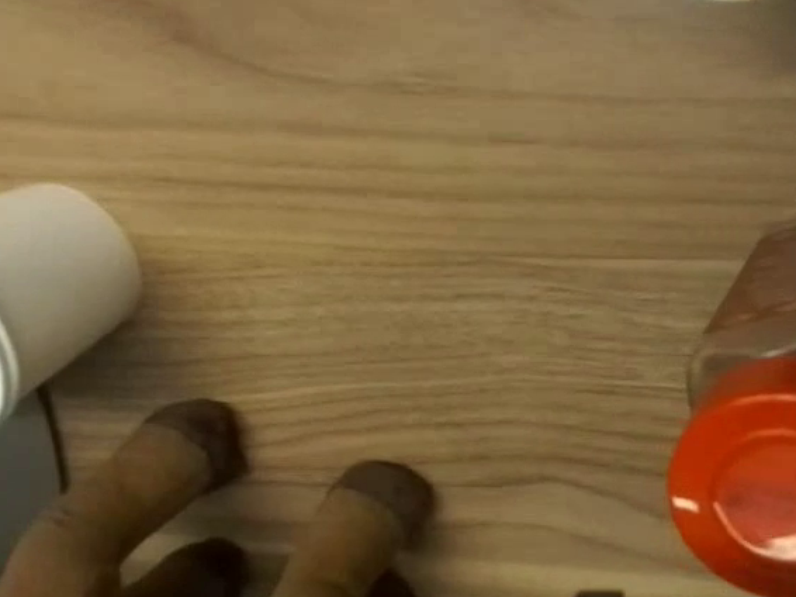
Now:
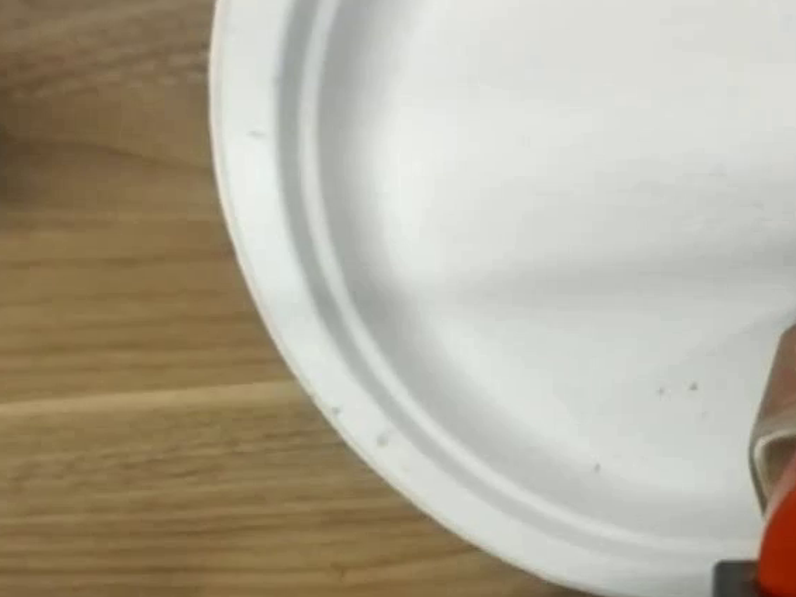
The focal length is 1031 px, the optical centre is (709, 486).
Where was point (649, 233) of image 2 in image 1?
out of view
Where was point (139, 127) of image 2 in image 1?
out of view
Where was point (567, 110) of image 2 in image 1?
out of view
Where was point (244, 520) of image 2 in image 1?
out of view
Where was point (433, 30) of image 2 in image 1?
out of view
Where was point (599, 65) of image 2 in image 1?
out of view
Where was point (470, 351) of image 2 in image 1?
out of view
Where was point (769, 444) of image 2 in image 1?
out of view
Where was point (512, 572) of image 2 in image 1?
out of view
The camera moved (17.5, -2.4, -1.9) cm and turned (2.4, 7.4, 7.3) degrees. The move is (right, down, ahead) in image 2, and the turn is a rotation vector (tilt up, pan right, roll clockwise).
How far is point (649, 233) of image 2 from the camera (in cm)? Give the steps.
In image 1: out of view, so can't triangulate
Estimated depth: about 25.1 cm
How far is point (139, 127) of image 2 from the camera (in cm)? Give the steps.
In image 1: out of view, so can't triangulate
Estimated depth: about 24.9 cm
